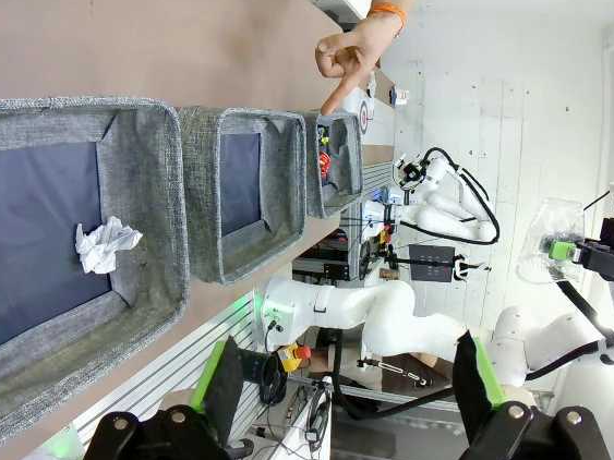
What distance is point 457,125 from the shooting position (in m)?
3.271

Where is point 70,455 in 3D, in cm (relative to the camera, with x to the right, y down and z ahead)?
(-36.3, 33.5, 45.3)

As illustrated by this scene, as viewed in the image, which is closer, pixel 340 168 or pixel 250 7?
pixel 250 7

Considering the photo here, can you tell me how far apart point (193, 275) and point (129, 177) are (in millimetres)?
159

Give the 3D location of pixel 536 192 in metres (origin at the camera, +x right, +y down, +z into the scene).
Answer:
(2.012, -0.347, 3.081)

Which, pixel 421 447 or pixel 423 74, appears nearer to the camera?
pixel 421 447

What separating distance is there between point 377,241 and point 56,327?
2103 millimetres

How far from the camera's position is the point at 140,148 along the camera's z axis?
14.83 inches

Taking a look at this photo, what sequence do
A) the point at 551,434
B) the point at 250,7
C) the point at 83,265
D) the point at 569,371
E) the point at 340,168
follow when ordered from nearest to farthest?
the point at 551,434 < the point at 83,265 < the point at 250,7 < the point at 340,168 < the point at 569,371

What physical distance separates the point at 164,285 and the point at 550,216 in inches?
18.62

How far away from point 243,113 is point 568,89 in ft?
11.288

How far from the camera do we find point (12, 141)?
0.263 meters

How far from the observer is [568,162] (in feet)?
9.507

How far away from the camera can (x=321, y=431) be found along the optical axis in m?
1.235

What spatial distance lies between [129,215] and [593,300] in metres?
3.656

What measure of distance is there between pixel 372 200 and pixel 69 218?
198.8 centimetres

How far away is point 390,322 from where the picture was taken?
91.8 centimetres

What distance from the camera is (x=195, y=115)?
0.444 m

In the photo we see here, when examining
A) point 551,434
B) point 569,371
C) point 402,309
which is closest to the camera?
point 551,434

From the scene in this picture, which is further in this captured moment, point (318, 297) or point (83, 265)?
point (318, 297)

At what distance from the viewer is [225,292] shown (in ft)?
2.075

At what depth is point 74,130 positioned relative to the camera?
32.6 centimetres

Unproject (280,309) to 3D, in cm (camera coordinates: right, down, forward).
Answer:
(-7.0, 20.8, 102.8)
